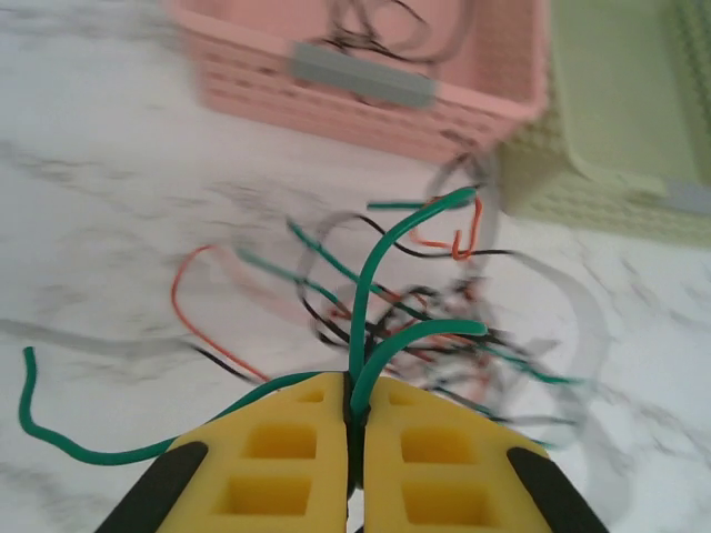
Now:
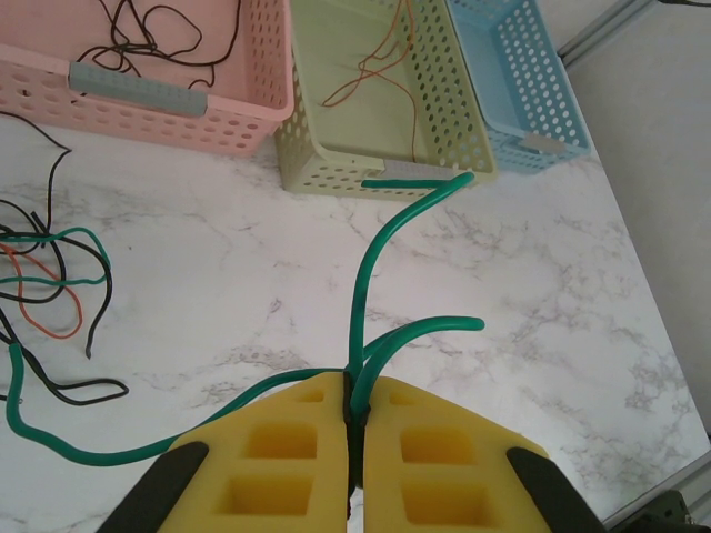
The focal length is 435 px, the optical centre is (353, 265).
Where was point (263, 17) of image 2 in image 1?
[506, 3]
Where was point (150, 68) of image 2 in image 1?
[367, 63]
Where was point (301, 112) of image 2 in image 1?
[551, 113]
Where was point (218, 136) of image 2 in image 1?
[438, 139]
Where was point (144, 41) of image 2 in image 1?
[365, 32]
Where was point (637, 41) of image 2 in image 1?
out of view
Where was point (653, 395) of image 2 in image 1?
out of view
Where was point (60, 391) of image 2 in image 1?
hidden
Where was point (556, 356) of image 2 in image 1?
out of view
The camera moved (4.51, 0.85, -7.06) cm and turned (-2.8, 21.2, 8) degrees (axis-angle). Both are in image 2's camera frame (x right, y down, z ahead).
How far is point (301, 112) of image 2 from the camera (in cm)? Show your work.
Match in image 1: (551, 113)
Lens distortion: small
Without the rotation = (551, 113) rotated by (2.8, -21.2, -8) degrees = (358, 88)
Parallax in x = 358 - 301 = 57 px
Pixels from centre = 358 - 353 = 5 px
Depth = (focal length * move right - pixels from centre * move ahead) / parallax = (435 * 4.51 - 5 * (-7.06)) / 57 = (1961.85 - (-35.3)) / 57 = 1997.15 / 57 = 35.0 cm
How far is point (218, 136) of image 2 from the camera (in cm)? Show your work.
Match in image 1: (438, 139)
Lens distortion: small
Without the rotation = (438, 139) rotated by (2.8, -21.2, -8) degrees = (255, 115)
Parallax in x = 255 - 218 = 37 px
Pixels from centre = 255 - 353 = -98 px
Depth = (focal length * move right - pixels from centre * move ahead) / parallax = (435 * 4.51 - (-98) * (-7.06)) / 37 = (1961.85 - 691.88) / 37 = 1269.97 / 37 = 34.3 cm
